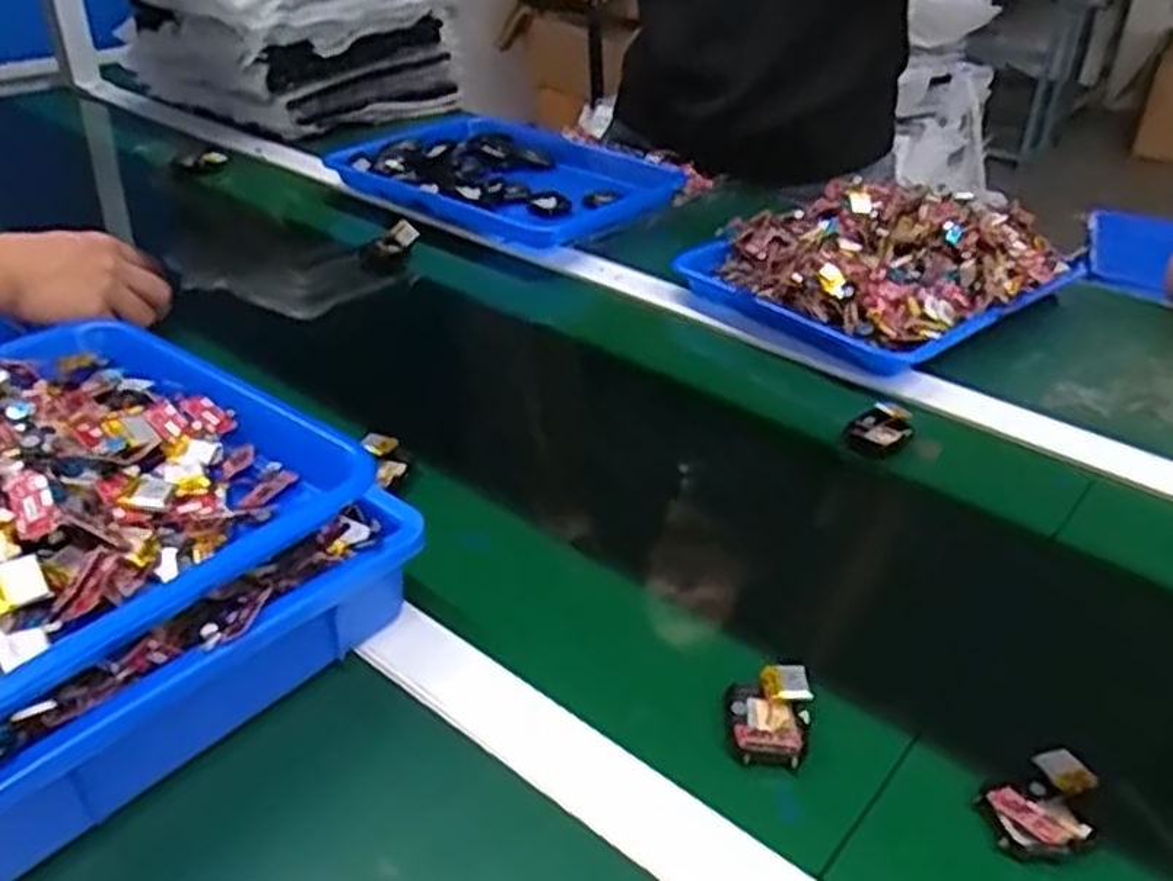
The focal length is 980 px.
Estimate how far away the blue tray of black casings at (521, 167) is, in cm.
108.1
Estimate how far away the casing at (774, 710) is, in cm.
47.1
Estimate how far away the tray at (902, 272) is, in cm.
88.3
